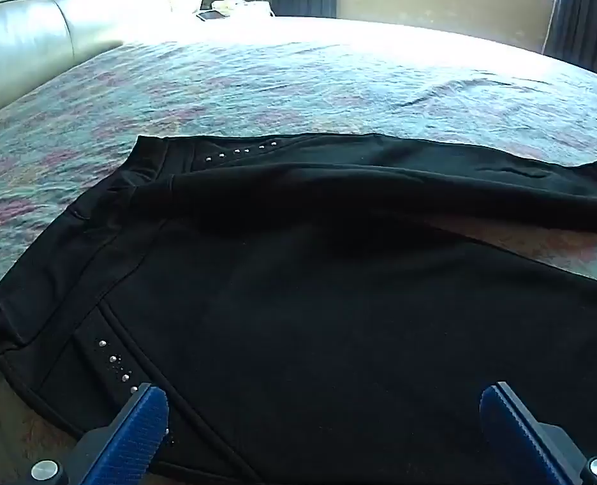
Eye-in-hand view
<question>how far away is the spot at pixel (488, 407) from the spot at pixel (346, 17)
(Unit: centimetres) Reply in plain English.</question>
<answer>The straight-line distance between the spot at pixel (346, 17) and the spot at pixel (488, 407) is 325.6 cm.</answer>
<question>Depth check: which is nearer the camera, the spot at pixel (92, 151) or the spot at pixel (346, 17)? Reply in plain English.</question>
<answer>Looking at the spot at pixel (92, 151) and the spot at pixel (346, 17), what sits nearer the lens is the spot at pixel (92, 151).</answer>
<question>distance from camera to the spot at pixel (397, 48), in centimetres? Reply in plain English.</question>
<answer>The distance from the camera to the spot at pixel (397, 48) comes out to 93.9 cm.</answer>
<question>Need to know the nearer one: the spot at pixel (227, 437) or the spot at pixel (65, 106). Reply in plain English.</question>
<answer>Between the spot at pixel (227, 437) and the spot at pixel (65, 106), the one more in the foreground is the spot at pixel (227, 437).</answer>
<question>Which of these is closer to the viewer: the spot at pixel (488, 407) or the spot at pixel (526, 449)? Reply in plain English.</question>
<answer>Of the two, the spot at pixel (488, 407) and the spot at pixel (526, 449), the one nearest the camera is the spot at pixel (526, 449).</answer>
